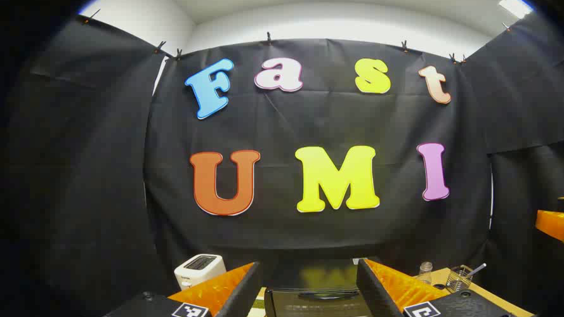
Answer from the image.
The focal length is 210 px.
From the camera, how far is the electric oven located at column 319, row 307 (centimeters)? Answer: That's 32.6 centimetres.
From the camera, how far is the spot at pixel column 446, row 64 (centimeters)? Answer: That's 76.6 centimetres.
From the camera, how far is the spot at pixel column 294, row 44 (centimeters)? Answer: That's 89.2 centimetres.
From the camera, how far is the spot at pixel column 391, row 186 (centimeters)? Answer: That's 70.1 centimetres.
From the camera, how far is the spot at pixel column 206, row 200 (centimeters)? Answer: That's 75.8 centimetres.
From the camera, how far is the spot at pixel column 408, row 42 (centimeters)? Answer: That's 84.4 centimetres.
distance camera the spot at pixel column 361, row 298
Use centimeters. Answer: I'd say 30.9 centimetres.
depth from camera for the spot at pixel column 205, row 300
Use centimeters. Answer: 7.7 centimetres.
